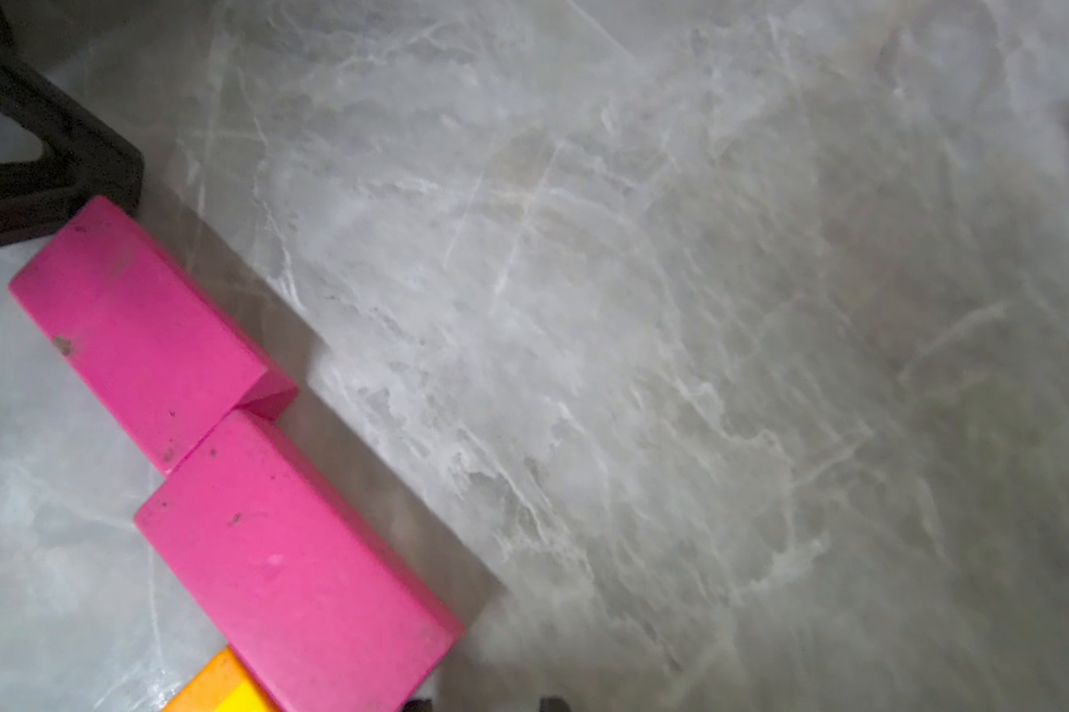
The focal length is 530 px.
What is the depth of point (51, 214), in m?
0.115
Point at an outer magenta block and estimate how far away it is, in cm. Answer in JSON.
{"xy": [137, 329], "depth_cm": 10.9}
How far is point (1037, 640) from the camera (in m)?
0.094
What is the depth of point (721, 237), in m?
0.117
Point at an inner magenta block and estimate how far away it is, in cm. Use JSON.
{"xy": [299, 586], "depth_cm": 9.4}
